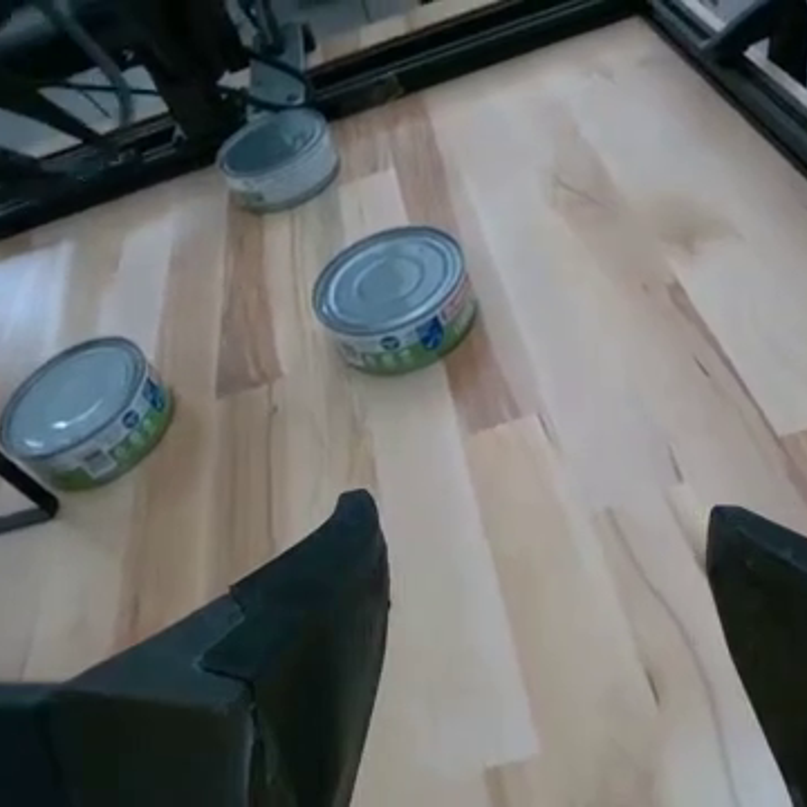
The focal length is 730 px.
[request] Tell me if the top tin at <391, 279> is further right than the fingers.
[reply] no
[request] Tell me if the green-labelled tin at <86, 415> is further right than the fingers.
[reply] no
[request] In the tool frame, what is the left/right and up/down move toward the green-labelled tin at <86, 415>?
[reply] left: 223 mm, down: 81 mm
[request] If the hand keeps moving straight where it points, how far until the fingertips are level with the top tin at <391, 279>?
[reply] ~296 mm
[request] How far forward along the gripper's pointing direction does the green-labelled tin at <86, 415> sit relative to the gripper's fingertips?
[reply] ~260 mm
